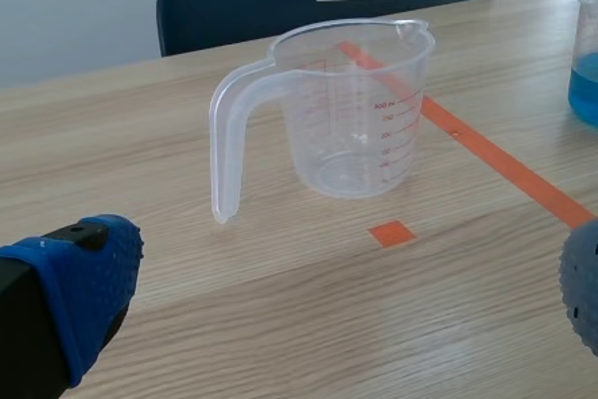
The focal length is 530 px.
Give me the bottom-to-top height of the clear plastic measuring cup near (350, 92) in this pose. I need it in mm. 90
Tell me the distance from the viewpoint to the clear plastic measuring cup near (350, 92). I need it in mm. 272
